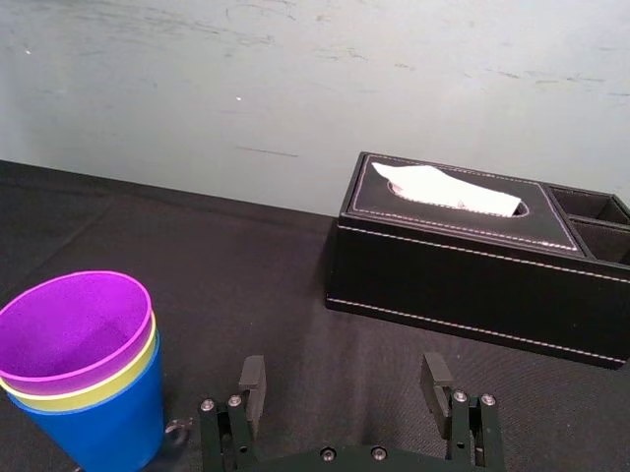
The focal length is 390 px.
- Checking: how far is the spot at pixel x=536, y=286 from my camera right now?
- Approximately 27.7cm
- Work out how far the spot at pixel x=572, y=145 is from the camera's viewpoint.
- Approximately 60.4cm
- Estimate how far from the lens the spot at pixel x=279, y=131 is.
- Approximately 69.0cm
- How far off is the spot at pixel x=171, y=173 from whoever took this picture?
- Approximately 78.4cm
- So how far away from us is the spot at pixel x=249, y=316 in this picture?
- Approximately 32.1cm
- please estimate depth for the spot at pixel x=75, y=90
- Approximately 72.4cm
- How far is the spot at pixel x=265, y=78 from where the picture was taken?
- Approximately 64.3cm
